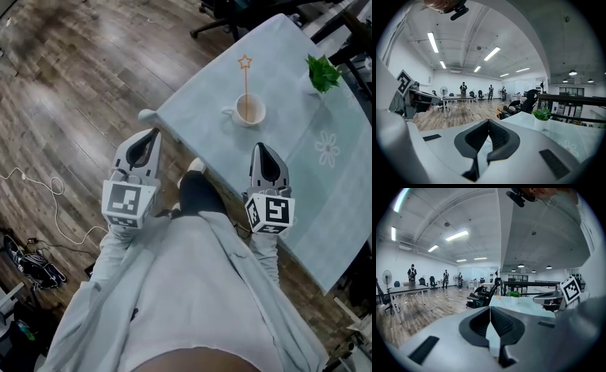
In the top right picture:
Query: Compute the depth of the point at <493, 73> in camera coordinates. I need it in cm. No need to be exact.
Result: I'd say 637 cm.
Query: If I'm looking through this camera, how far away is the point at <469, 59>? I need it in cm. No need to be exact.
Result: Roughly 381 cm from the viewpoint.
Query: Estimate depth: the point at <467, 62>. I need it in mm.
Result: The point at <467, 62> sits about 4213 mm away.
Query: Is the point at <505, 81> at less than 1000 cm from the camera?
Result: yes
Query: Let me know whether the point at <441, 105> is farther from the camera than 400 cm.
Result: no
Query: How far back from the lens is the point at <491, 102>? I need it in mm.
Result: Its depth is about 4832 mm.
